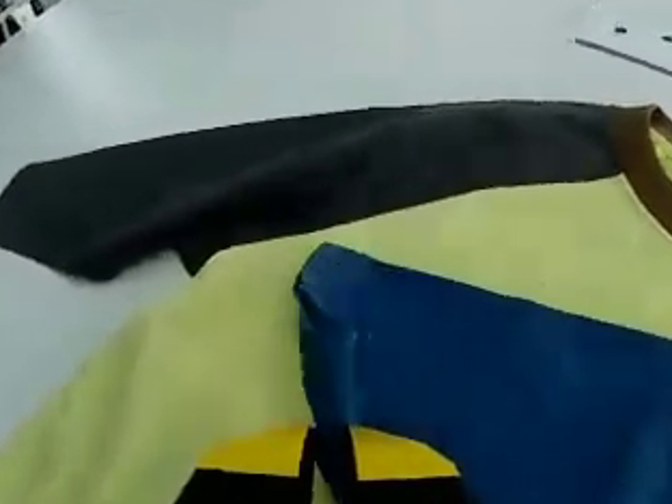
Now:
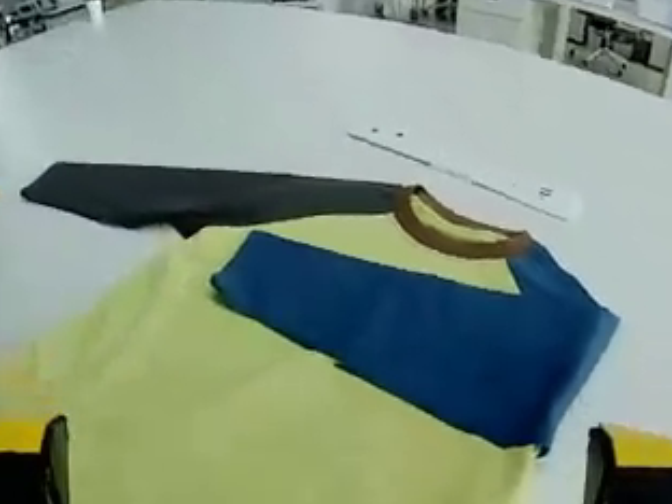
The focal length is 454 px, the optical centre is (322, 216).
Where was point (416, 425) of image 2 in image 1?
out of view
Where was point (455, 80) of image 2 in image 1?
out of view
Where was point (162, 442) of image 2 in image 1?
out of view
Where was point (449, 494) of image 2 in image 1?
out of view
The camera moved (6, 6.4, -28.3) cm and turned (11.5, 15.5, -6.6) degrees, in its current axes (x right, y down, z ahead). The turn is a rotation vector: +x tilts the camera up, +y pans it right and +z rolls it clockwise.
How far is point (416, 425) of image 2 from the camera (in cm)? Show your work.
In image 1: out of view, so can't triangulate
Estimated depth: about 25.5 cm
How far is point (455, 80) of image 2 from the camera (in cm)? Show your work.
In image 1: out of view, so can't triangulate
Estimated depth: about 74.6 cm
